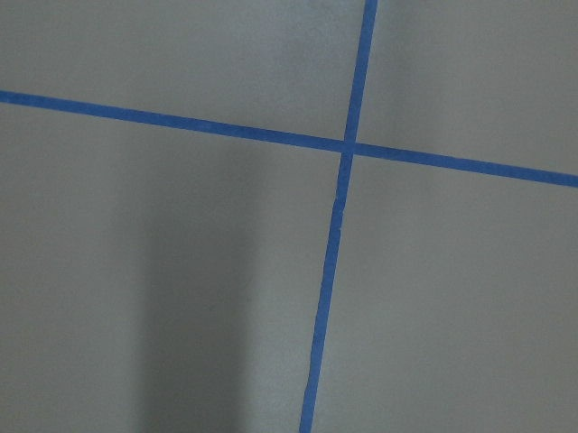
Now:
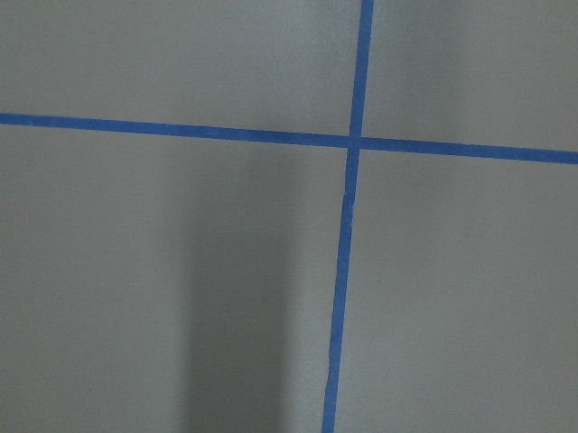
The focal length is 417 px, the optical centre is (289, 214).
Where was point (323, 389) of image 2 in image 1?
[303, 390]
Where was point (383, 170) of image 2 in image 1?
[375, 177]
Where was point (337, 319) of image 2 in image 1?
[320, 322]
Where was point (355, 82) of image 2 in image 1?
[353, 87]
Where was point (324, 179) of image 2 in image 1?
[316, 183]
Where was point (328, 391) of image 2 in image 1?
[307, 393]
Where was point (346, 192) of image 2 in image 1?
[337, 197]
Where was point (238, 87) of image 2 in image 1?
[235, 82]
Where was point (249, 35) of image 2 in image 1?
[249, 30]
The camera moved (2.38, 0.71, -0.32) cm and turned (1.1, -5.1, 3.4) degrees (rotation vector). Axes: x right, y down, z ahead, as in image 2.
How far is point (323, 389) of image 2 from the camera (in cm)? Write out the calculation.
In image 1: (303, 390)
Lens distortion: small
Corrected for the turn = (303, 390) rotated by (-1.1, 5.1, -3.4) degrees = (351, 399)
Disparity in x = 351 − 323 = 28 px
Pixels from centre = 351 − 289 = 62 px
Depth = (focal length × move right − pixels from centre × move ahead) ÷ disparity = (417 × 2.38 − 62 × (-0.32)) ÷ 28 = (992.46 − (-19.84)) ÷ 28 = 1012.3 ÷ 28 = 36.2 cm
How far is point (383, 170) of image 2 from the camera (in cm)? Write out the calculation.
In image 1: (375, 177)
Lens distortion: small
Corrected for the turn = (375, 177) rotated by (-1.1, 5.1, -3.4) degrees = (412, 178)
Disparity in x = 412 − 383 = 29 px
Pixels from centre = 412 − 289 = 123 px
Depth = (focal length × move right − pixels from centre × move ahead) ÷ disparity = (417 × 2.38 − 123 × (-0.32)) ÷ 29 = (992.46 − (-39.36)) ÷ 29 = 1031.82 ÷ 29 = 35.6 cm
